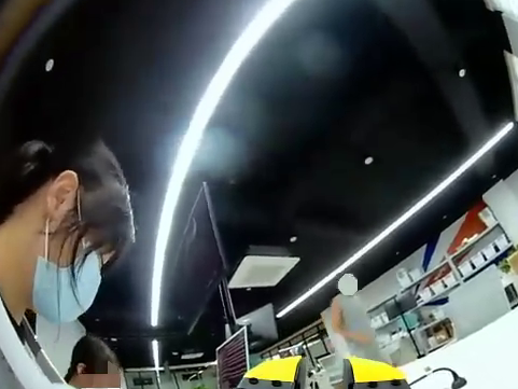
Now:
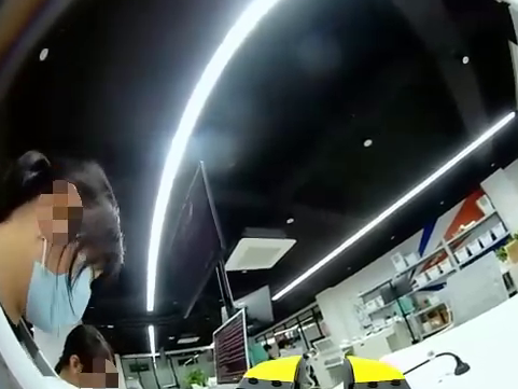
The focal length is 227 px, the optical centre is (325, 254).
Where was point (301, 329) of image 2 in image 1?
[306, 346]
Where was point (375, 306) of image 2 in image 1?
[380, 322]
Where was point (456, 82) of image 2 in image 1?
[454, 95]
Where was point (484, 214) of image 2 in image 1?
[486, 227]
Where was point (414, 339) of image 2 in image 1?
[419, 354]
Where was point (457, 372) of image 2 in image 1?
[454, 386]
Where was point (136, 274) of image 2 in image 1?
[140, 289]
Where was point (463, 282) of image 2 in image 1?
[467, 296]
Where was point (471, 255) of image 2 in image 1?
[474, 268]
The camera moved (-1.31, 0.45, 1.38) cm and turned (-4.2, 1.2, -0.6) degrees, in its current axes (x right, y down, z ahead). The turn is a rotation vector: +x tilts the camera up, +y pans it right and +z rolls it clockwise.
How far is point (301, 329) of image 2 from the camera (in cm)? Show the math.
In image 1: (306, 346)
Lens distortion: too large to triangulate
Depth ~ 494.4 cm
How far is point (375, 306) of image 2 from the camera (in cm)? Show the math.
In image 1: (380, 322)
Lens distortion: small
Without the rotation = (380, 322) rotated by (4.2, -1.2, 0.6) degrees = (373, 304)
Parallax in x = 373 - 375 = -2 px, too small to triangulate
Depth ~ 512.9 cm
